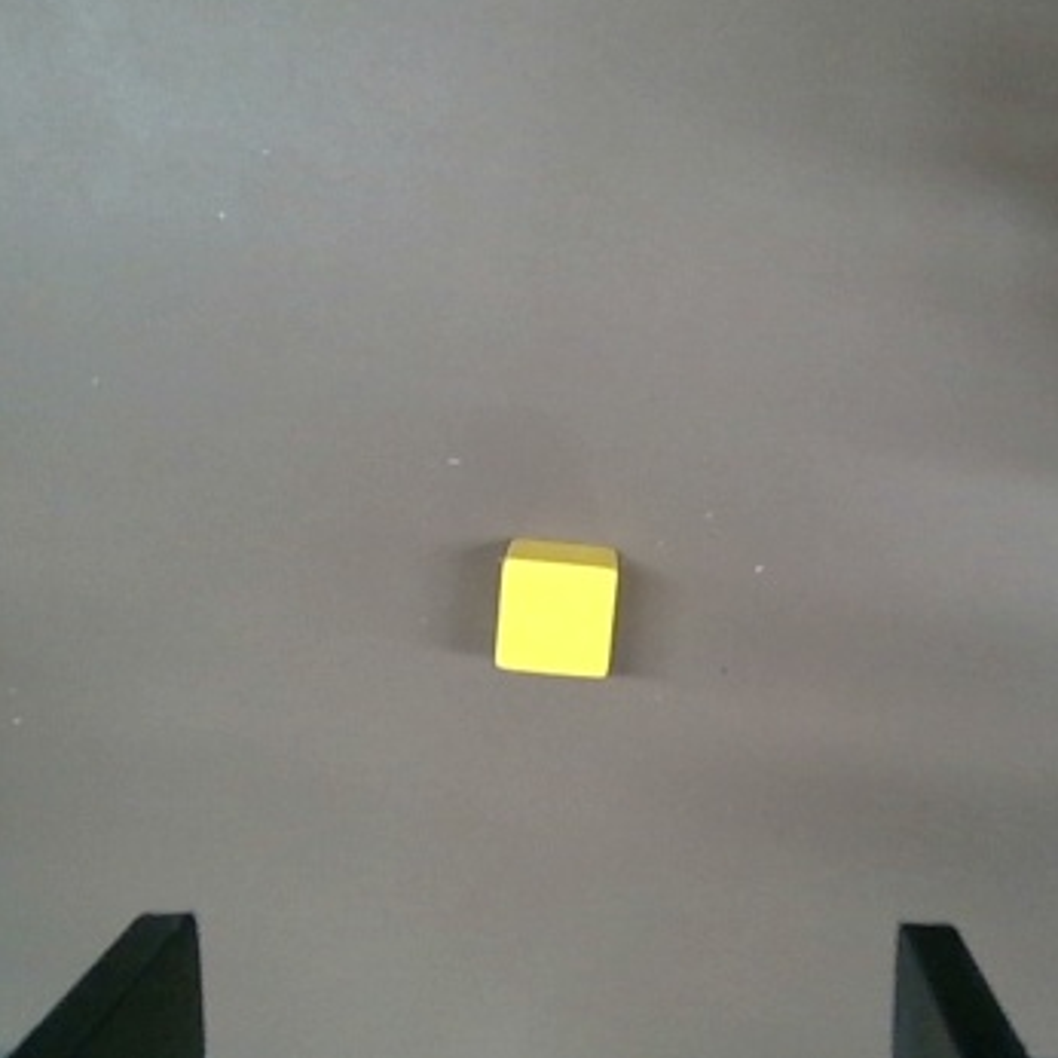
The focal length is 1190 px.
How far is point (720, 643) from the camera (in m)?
0.571
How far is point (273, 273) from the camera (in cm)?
53.6
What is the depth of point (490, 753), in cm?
57.8
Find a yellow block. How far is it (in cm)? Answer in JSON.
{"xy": [558, 585], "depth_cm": 51.2}
